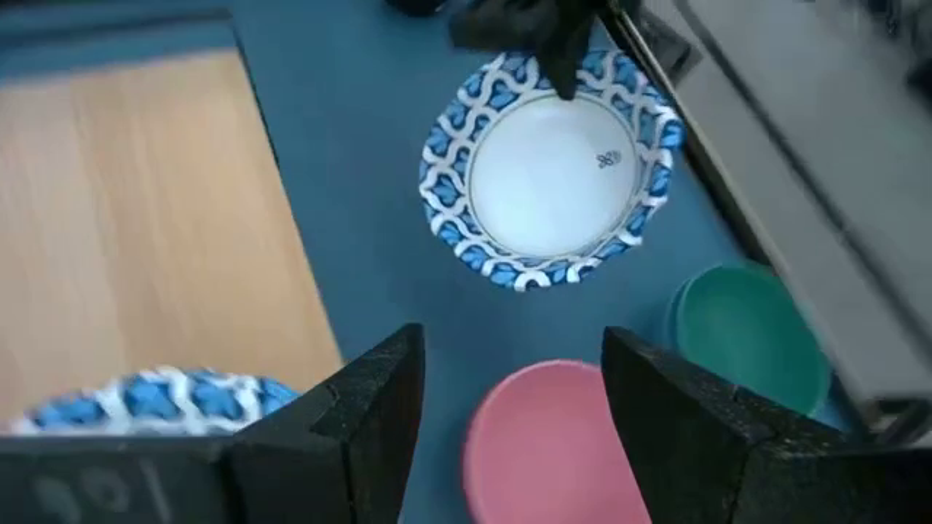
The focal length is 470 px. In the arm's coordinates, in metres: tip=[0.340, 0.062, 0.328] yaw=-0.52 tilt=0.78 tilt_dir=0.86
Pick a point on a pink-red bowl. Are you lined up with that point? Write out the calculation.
Pink-red bowl: pixel (551, 446)
Where the gripper would land, going straight down: (436, 416)
Gap right in the image ~ 0.104 m
Gap up in the image ~ -0.012 m
Image right, in the arm's axes = (cos(yaw), sin(yaw)) = (cos(-0.52), sin(-0.52)) = (0.868, -0.497)
Image up, in the arm's axes = (-sin(yaw), cos(yaw)) = (0.497, 0.868)
Move = gap right * image right + gap up * image up = 0.104 * (0.868, -0.497) + (-0.012) * (0.497, 0.868) = (0.084, -0.062) m
New position = tip + move = (0.340, 0.062) + (0.084, -0.062) = (0.424, 0.000) m
Distance to move = sqrt(0.084**2 + (-0.062)**2) = 0.104 m
Lined up (within 0.02 m)? 0.104 >= 0.02, so no
